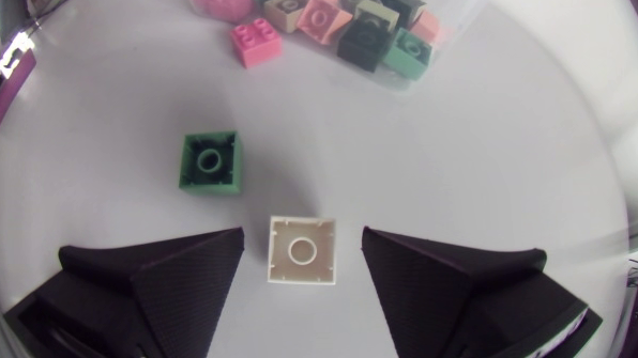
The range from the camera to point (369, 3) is 6 inches.
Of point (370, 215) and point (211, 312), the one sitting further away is point (370, 215).
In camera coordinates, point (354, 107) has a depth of 6 inches.
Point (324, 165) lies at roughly 6 inches from the camera.
